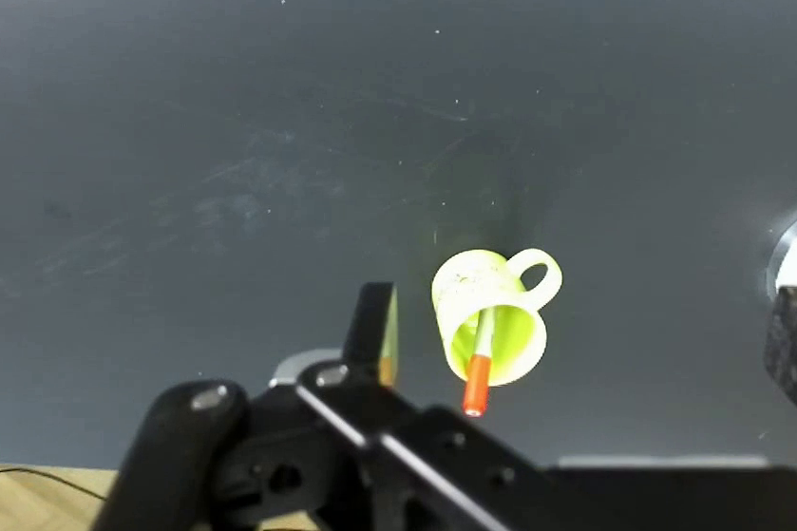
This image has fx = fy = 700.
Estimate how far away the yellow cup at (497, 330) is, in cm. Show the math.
Actual span ≈ 11.9 cm
Edge pixels: (496, 252), (498, 383)
Span in the image = √((498 − 496)² + (383 − 252)²) = 131 px
Depth = focal length × actual span ÷ span in the image = 700 × 11.9 ÷ 131 = 63.6 cm
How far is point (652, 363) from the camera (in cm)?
75.0
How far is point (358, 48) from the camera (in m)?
0.555
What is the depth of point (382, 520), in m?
0.098
